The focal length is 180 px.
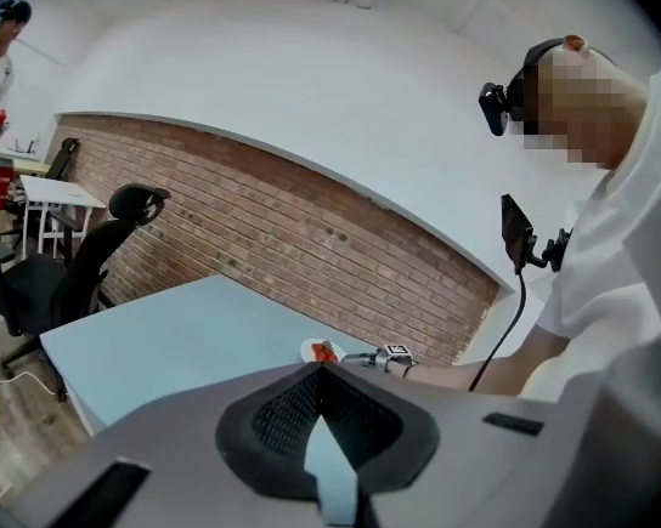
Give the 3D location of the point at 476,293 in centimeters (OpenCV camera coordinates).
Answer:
(89.2, 16.6, 95.0)

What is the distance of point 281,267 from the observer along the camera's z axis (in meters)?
0.884

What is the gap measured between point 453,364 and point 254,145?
1710 mm

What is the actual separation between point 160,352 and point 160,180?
3.550 feet

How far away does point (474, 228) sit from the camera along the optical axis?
77.4 cm

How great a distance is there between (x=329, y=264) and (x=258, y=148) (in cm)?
70.1

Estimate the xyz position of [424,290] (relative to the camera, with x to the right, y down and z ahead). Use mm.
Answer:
(510, 140, 931)

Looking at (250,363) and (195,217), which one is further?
(195,217)

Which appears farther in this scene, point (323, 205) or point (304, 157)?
point (323, 205)

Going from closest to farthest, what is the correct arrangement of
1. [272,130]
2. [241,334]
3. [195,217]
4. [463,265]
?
1. [241,334]
2. [272,130]
3. [195,217]
4. [463,265]

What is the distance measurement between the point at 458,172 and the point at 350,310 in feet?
2.851

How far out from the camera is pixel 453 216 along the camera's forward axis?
2.510ft

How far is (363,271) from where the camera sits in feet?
2.971

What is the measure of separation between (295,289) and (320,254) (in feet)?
0.701

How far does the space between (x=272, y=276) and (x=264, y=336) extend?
1.212ft

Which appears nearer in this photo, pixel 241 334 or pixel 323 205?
pixel 241 334

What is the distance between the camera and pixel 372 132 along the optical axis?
718 mm

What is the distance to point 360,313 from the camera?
923 millimetres

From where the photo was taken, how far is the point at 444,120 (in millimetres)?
720

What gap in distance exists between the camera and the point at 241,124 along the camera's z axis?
0.685m

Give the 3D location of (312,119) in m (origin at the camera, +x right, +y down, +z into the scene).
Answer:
(-0.071, -0.644, 0.701)

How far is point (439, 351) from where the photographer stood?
0.969 m

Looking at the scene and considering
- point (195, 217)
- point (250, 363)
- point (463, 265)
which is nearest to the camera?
point (250, 363)
